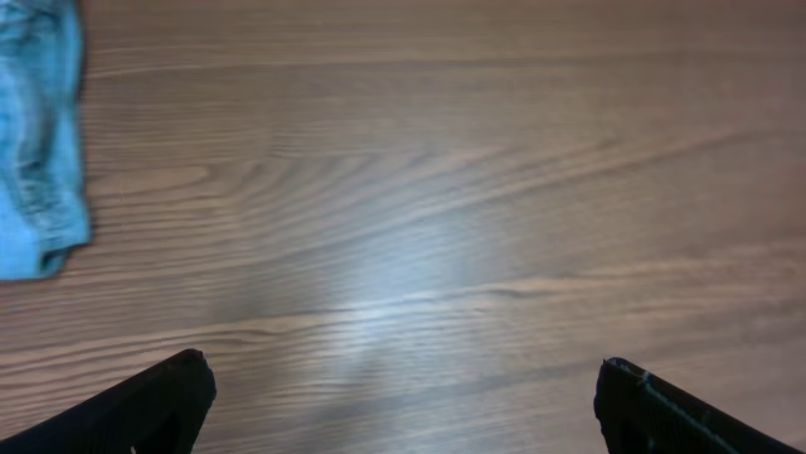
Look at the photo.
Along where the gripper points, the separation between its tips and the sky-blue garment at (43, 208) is 164 mm.
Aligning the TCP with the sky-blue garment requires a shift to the left.
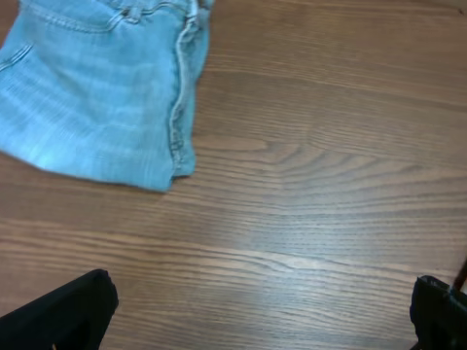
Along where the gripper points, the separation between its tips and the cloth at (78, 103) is 254 mm.
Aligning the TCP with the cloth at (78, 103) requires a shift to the left.
